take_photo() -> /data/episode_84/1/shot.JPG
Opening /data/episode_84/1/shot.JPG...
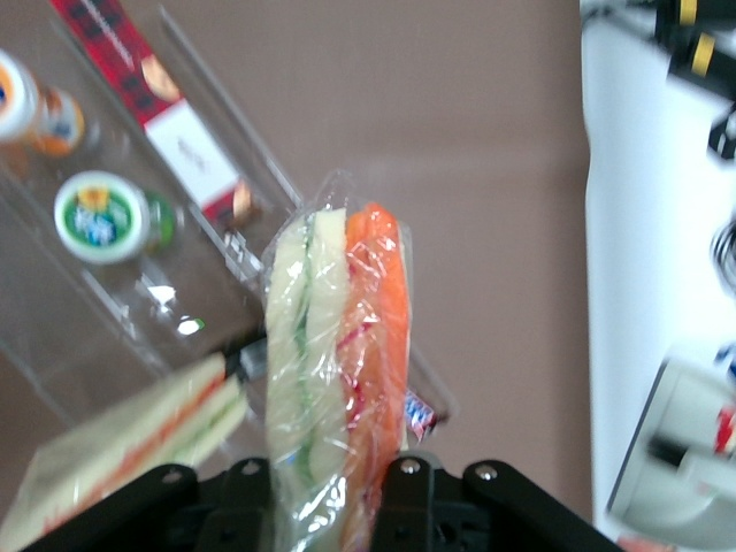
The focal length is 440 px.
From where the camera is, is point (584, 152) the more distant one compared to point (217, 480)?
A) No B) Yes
B
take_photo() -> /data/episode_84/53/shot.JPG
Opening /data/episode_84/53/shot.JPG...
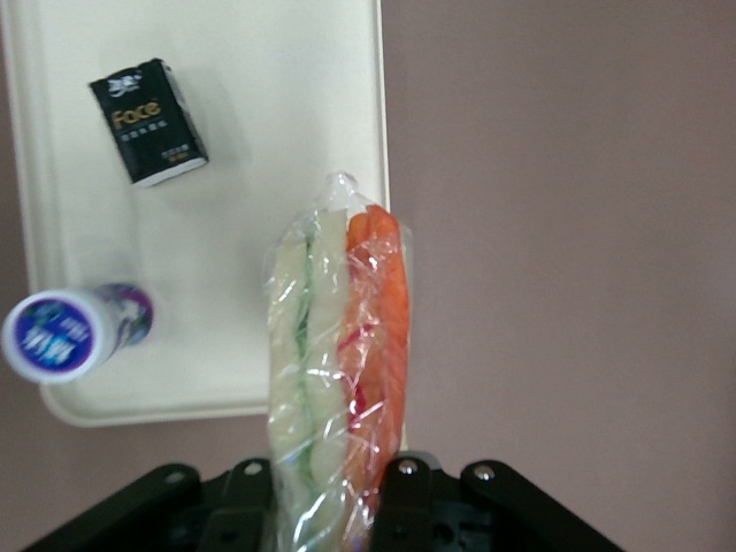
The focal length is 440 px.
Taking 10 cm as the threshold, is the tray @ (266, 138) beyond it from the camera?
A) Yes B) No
A
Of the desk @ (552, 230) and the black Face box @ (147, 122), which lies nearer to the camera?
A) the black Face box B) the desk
A
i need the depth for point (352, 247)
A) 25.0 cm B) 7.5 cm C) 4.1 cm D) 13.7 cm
D
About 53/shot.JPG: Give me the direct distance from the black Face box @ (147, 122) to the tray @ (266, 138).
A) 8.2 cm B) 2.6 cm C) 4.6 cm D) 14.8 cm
A
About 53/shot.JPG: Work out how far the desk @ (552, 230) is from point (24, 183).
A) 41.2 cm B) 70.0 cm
A
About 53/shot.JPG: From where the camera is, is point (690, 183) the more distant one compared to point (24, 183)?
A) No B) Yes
B
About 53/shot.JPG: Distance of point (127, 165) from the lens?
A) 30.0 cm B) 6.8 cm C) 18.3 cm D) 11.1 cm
A
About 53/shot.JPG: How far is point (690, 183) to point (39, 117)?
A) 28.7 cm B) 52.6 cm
B
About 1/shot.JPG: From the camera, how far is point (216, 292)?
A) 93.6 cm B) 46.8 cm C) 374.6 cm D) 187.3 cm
B
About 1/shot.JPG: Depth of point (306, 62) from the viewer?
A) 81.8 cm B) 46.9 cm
B
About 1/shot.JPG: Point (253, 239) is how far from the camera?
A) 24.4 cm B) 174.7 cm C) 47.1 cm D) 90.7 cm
C
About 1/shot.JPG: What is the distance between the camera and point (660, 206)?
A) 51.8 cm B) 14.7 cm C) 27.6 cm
A
